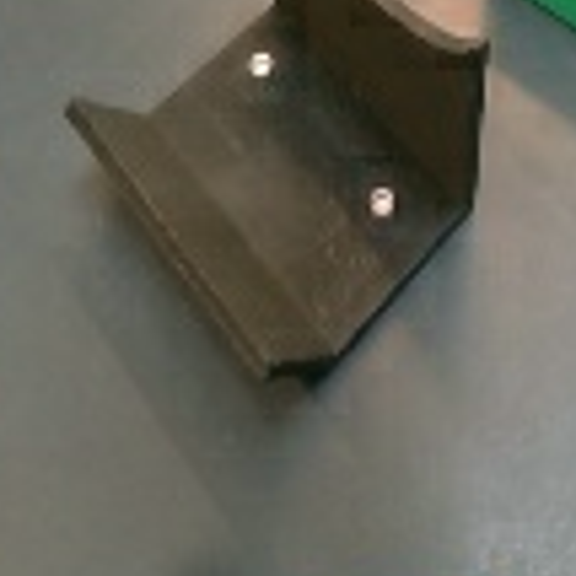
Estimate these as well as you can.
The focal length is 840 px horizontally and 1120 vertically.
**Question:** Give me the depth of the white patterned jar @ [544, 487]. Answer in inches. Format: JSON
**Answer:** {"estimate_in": null}

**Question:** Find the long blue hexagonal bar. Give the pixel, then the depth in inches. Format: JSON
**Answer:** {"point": null, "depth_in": null}

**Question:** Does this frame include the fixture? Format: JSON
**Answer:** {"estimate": true}

